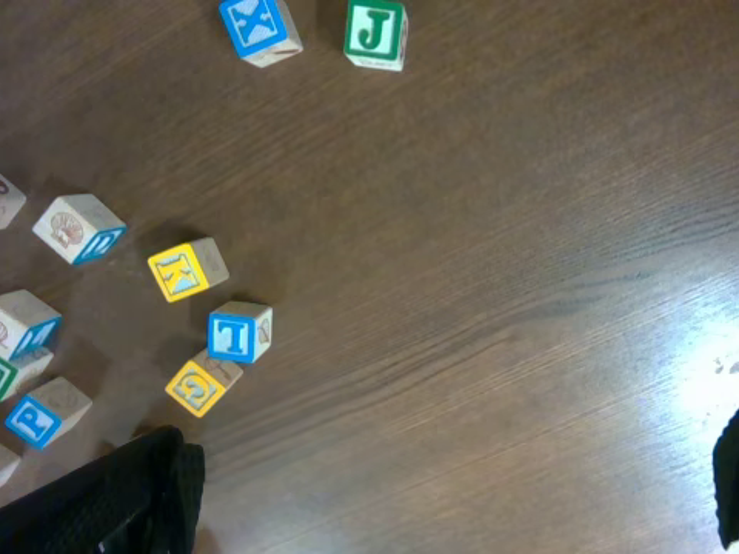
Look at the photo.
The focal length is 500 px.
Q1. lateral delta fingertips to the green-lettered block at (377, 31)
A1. left: 3.2 cm

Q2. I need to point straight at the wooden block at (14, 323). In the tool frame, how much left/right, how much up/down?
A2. left: 27.2 cm, down: 9.0 cm

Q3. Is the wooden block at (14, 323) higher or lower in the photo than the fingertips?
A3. higher

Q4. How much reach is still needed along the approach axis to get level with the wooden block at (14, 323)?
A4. 20.4 cm

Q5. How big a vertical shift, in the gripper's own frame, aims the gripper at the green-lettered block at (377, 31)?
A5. up: 8.0 cm

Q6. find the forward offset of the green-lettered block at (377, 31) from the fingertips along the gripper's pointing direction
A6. 23.4 cm

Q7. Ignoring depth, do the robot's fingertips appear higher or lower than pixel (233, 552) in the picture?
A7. higher

